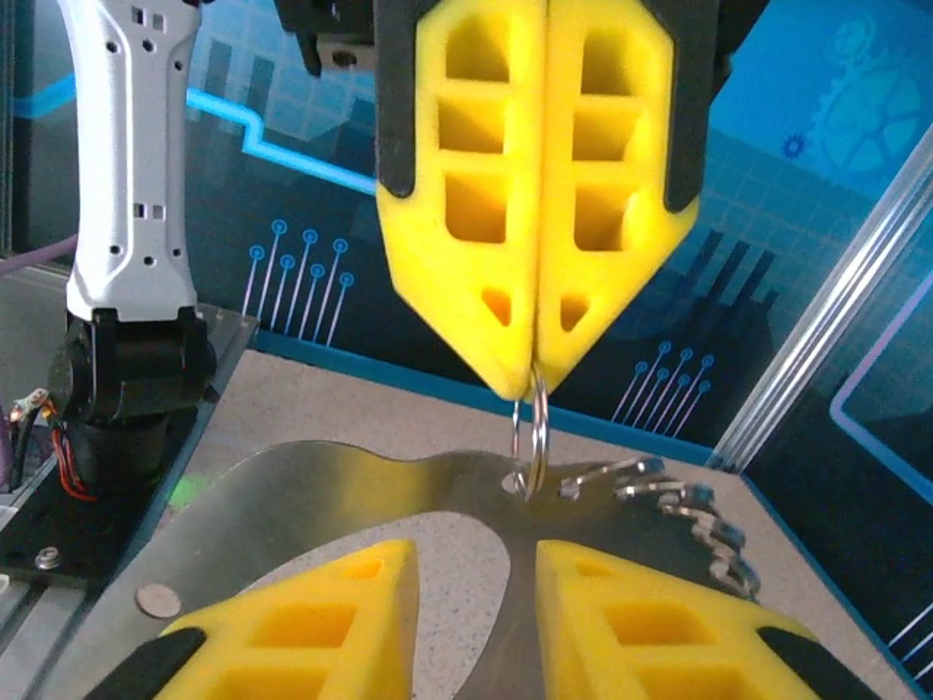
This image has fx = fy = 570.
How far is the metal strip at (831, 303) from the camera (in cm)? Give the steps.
Physical span ≈ 5.7 cm
Edges: (817, 293), (853, 318)
Apparent span = sqrt((853 - 817)^2 + (318 - 293)^2) = 44 px
Depth = focal length * physical span / apparent span = 570 * 5.7 / 44 = 73.8 cm
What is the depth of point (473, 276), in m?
0.087
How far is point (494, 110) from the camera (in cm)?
8.5
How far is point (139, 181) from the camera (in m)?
0.330
